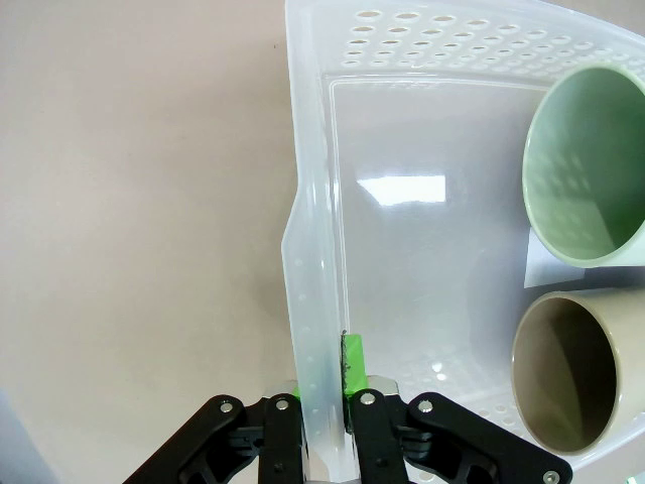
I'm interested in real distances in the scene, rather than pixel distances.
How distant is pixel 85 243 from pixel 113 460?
0.720 feet

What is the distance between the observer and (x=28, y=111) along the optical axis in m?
0.179

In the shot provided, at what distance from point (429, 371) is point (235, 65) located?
213mm

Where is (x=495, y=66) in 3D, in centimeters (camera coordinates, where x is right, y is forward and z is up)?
(8.2, 14.4, 8.5)

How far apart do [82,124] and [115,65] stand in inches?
1.66

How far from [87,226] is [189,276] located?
0.079 metres

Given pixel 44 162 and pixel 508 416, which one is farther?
pixel 508 416

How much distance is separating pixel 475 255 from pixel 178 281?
0.571ft

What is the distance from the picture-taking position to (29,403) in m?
0.257

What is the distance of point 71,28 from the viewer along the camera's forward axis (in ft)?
0.535

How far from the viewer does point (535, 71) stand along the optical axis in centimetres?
14.3

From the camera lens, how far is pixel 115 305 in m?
0.215

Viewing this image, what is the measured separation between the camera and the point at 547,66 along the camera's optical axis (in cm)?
13.5

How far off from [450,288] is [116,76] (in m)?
0.232

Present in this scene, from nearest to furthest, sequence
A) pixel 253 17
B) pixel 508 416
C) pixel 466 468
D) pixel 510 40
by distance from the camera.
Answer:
pixel 466 468
pixel 510 40
pixel 253 17
pixel 508 416

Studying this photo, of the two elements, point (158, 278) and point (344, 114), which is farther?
point (158, 278)

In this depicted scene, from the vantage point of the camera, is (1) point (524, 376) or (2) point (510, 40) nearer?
(2) point (510, 40)

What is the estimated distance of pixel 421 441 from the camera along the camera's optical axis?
3.54 inches

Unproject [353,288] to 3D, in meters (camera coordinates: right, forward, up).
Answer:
(0.017, 0.202, -0.023)

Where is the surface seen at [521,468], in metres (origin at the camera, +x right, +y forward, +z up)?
(0.048, 0.067, -0.053)

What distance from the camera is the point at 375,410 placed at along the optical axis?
96 millimetres

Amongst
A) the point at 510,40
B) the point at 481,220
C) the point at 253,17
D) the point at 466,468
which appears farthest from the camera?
the point at 481,220

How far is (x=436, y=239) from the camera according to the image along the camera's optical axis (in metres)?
0.193
